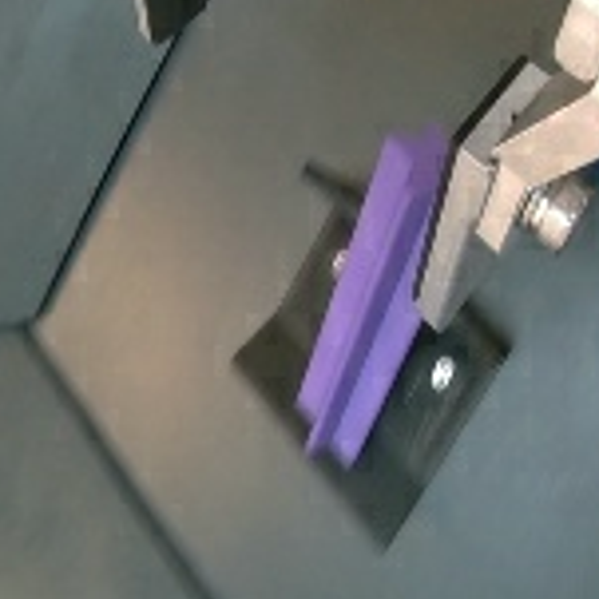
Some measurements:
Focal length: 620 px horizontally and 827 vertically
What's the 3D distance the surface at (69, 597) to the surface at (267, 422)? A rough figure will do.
16 cm.
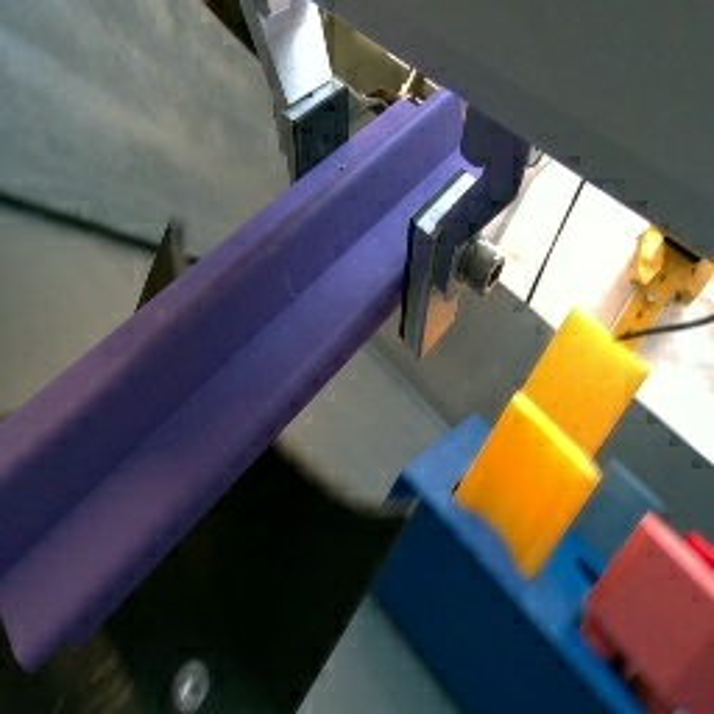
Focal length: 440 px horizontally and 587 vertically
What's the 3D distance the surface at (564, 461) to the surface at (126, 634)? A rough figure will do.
19 cm.
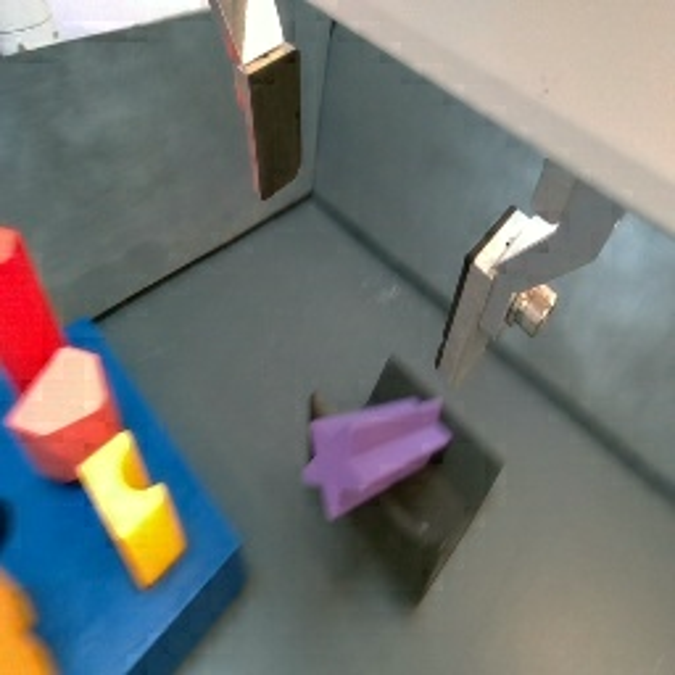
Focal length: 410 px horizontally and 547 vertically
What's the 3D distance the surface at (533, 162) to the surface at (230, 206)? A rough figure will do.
36 cm.
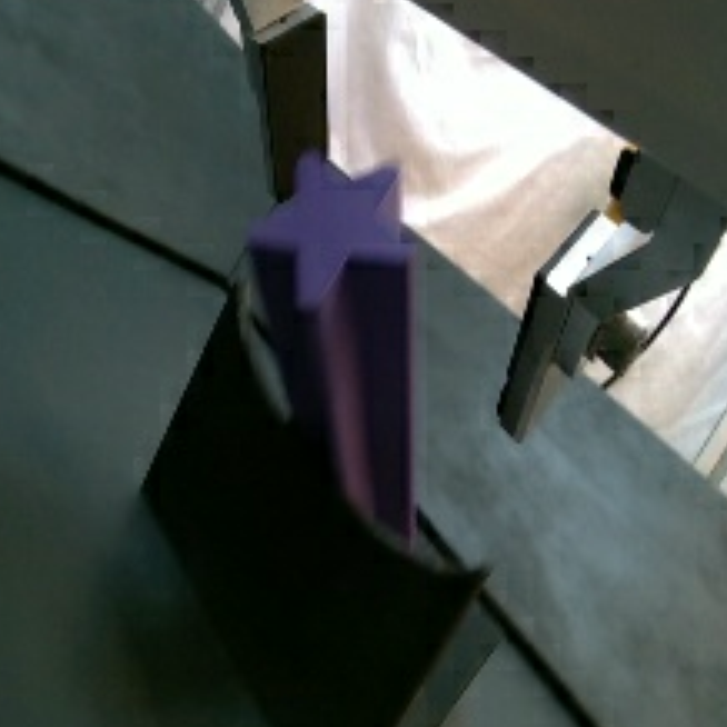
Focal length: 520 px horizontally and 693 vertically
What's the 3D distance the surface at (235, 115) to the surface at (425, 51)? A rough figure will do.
32 cm.
